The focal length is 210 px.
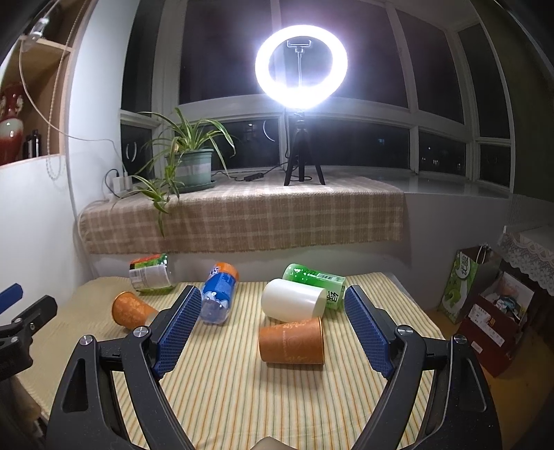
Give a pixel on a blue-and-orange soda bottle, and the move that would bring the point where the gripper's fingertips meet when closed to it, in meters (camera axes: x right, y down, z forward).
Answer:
(219,294), offset (-0.094, 0.074, 0.217)

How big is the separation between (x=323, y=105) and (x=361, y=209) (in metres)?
0.92

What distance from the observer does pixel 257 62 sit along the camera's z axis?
47.8 centimetres

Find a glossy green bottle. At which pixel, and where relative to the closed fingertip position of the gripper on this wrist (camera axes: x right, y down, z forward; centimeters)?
(313,277), offset (7.4, 5.1, 25.6)

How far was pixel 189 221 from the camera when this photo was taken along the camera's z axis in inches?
18.72

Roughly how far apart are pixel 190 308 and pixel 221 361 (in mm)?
234

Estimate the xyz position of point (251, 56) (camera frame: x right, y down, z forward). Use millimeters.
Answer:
(-132, -1041, 963)

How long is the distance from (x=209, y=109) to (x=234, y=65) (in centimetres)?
32.5

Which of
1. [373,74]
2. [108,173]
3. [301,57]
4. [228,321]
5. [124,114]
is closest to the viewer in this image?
[228,321]

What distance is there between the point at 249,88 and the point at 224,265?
1.08m

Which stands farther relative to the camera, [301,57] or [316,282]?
[301,57]

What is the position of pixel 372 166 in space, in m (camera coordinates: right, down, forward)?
(0.641, -0.409, 1.225)

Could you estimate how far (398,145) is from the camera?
1170 mm

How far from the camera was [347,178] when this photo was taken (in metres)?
0.68

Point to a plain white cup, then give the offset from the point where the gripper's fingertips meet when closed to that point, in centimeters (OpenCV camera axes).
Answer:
(292,304), offset (2.9, 8.0, 18.9)

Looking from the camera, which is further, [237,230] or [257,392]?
[237,230]

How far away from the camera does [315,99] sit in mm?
472

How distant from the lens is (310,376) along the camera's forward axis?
242 millimetres

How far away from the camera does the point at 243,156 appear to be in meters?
1.20

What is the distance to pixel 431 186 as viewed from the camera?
59.7 cm
